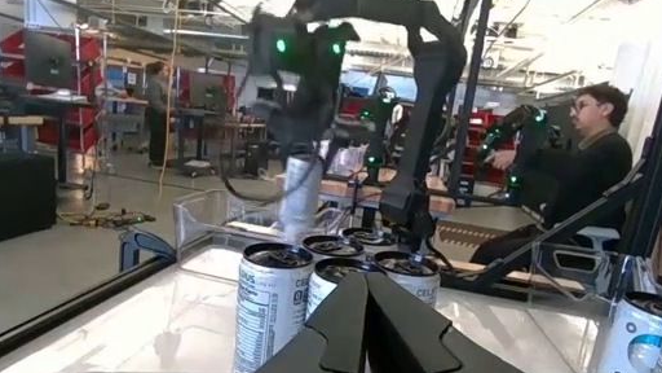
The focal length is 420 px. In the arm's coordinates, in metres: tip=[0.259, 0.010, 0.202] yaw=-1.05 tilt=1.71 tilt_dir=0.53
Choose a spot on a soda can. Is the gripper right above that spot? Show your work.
Soda can: at (648, 312)
Where the gripper would land: below the image
Offset right in the image ≈ 0.231 m
Offset up in the image ≈ 0.180 m
Image right, in the arm's axes = (cos(yaw), sin(yaw)) = (cos(-1.05), sin(-1.05)) = (0.498, -0.867)
Image up, in the arm's axes = (-sin(yaw), cos(yaw)) = (0.867, 0.498)
Move = offset right × image right + offset up × image up = 0.231 × (0.498, -0.867) + 0.180 × (0.867, 0.498) = (0.271, -0.111) m
Target = tip + move = (0.259, 0.010) + (0.271, -0.111) = (0.530, -0.101) m
Length of the move = √(0.271² + (-0.111)²) = 0.293 m
Lined up (within 0.02 m)? 0.293 ≥ 0.02, so no
